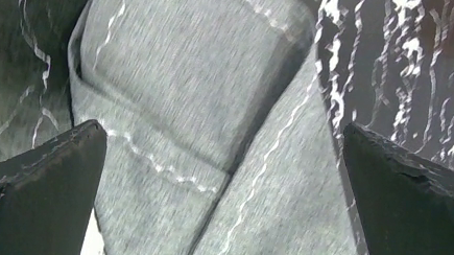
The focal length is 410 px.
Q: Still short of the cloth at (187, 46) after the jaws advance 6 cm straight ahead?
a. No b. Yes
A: b.
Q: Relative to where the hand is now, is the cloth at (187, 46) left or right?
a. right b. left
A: b.
